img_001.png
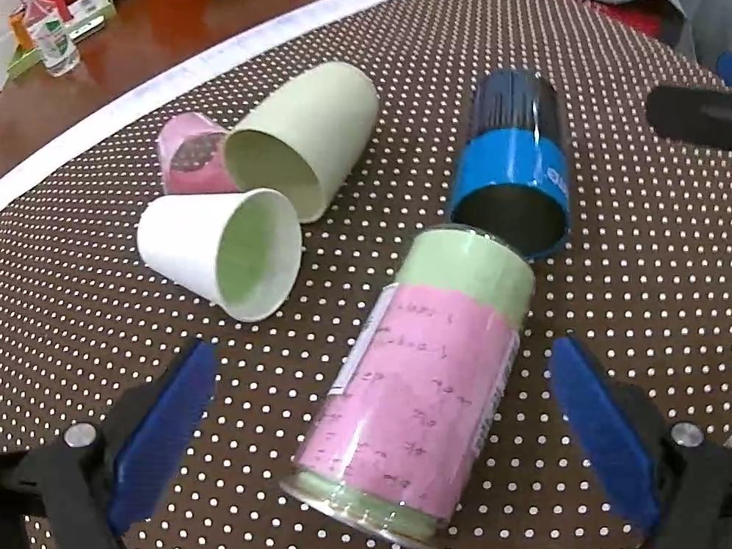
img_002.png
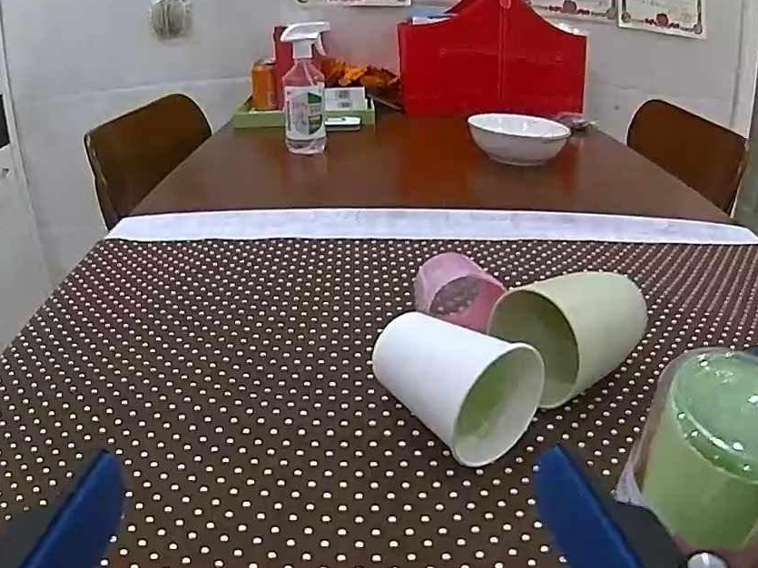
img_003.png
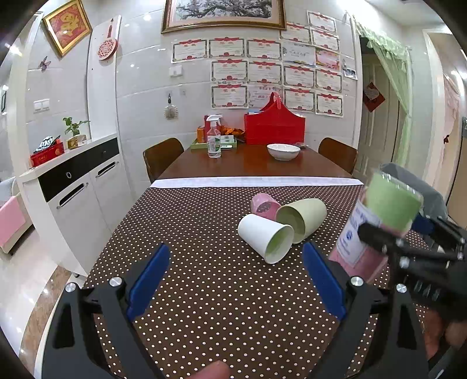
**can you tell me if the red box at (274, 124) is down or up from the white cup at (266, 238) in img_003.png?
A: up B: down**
A

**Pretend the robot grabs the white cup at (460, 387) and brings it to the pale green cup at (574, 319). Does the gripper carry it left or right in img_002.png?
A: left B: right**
B

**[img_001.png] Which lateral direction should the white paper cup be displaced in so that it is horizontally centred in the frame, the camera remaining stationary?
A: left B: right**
B

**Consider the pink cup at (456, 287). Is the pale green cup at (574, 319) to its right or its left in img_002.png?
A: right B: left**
A

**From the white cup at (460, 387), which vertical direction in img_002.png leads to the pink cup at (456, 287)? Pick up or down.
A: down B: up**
B

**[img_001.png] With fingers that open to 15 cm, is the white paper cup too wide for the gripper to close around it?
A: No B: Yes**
A

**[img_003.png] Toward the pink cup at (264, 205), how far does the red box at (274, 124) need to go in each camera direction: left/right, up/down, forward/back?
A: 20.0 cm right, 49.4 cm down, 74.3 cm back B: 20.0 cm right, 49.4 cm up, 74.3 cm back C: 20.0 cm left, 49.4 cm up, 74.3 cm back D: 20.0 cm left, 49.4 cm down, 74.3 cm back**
D

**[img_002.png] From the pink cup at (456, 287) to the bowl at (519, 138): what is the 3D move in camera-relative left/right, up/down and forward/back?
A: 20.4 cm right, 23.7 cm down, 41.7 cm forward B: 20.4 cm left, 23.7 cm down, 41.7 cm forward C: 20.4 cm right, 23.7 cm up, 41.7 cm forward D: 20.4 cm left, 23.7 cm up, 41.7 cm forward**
C

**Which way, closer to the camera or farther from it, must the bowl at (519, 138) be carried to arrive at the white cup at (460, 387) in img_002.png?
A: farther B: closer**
B

